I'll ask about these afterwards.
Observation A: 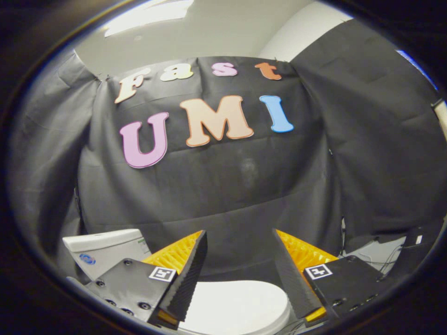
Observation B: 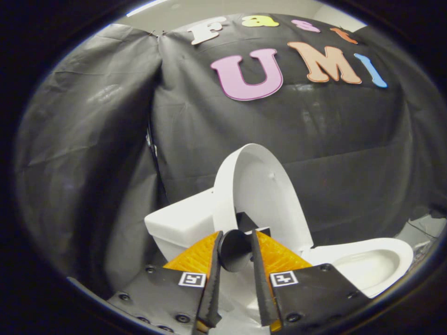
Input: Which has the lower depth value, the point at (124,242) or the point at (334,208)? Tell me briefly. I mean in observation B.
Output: The closer one is the point at (124,242).
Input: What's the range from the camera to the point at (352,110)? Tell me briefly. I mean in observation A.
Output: It's roughly 639 millimetres from the lens.
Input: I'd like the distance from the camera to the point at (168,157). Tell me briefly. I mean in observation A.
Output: Its depth is about 681 millimetres.
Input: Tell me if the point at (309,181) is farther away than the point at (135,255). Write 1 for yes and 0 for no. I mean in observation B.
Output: 1
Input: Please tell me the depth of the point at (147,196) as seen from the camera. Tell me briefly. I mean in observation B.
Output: 514 millimetres from the camera.
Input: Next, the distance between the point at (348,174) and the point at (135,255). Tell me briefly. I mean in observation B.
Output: It's about 877 millimetres.
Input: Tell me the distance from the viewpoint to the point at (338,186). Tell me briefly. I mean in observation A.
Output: Approximately 744 millimetres.
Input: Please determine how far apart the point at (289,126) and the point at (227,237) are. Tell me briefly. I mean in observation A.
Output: 758 millimetres or so.
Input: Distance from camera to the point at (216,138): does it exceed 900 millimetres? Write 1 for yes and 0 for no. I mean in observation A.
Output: 0
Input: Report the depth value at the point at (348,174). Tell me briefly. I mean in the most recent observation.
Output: The point at (348,174) sits about 491 millimetres away.
